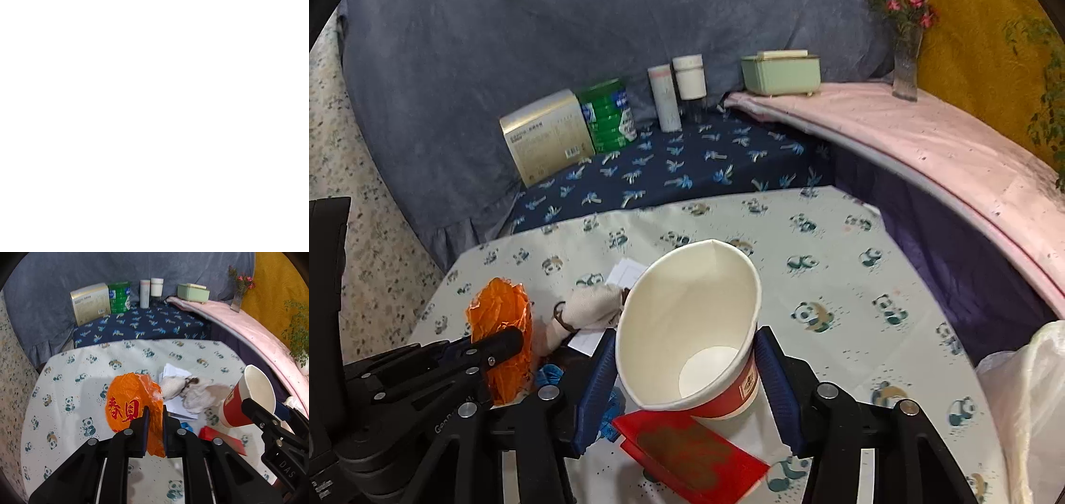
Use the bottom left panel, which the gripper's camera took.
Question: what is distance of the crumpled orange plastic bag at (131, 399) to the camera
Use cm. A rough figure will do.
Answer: 12 cm

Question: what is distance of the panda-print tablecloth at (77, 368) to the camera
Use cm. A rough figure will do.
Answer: 26 cm

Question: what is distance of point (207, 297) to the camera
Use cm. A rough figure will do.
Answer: 61 cm

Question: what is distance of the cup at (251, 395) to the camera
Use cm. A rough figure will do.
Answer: 10 cm

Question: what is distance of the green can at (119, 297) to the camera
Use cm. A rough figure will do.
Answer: 51 cm

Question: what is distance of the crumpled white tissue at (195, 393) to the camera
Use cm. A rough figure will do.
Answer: 18 cm

